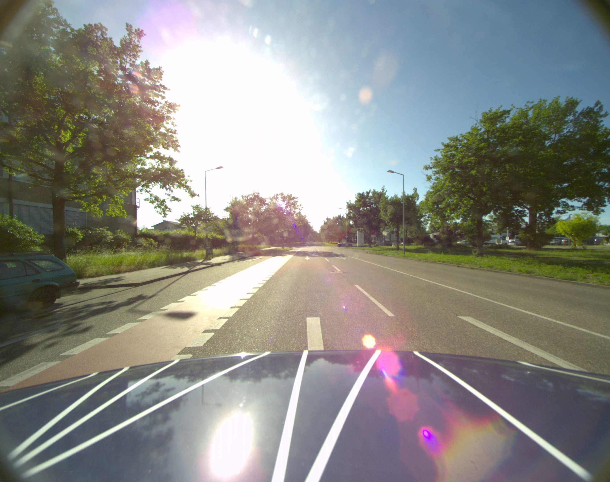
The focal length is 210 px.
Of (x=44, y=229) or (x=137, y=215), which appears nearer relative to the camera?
(x=44, y=229)

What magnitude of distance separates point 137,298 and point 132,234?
75.5ft

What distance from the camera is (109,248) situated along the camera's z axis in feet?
71.7

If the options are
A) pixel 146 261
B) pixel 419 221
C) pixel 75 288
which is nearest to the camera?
pixel 75 288

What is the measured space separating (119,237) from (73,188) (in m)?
12.0

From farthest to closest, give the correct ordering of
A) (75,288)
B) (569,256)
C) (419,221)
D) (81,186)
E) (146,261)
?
(419,221) > (569,256) > (146,261) > (81,186) > (75,288)

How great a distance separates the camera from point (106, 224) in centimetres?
2150

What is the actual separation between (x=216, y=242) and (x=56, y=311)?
2871 cm

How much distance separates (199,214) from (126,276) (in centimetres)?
1224

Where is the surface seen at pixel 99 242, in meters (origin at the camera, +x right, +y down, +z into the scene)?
(-17.46, -0.07, 18.09)

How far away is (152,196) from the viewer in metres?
14.9

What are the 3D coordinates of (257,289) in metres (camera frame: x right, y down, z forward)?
(-1.73, 1.64, 7.65)

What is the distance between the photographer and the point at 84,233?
16.6 m

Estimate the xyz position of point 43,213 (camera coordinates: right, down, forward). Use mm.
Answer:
(-20230, -2325, 16503)

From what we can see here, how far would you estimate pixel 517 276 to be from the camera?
9.90 meters

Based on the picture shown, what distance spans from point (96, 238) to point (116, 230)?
7.80 ft

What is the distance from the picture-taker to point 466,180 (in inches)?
515

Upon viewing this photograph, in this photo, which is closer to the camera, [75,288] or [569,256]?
[75,288]

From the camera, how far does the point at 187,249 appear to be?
82.5 feet

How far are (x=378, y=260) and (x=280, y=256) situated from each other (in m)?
10.3

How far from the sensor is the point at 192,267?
14186mm

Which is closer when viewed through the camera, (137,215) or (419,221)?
(137,215)

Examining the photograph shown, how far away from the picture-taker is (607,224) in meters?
69.2
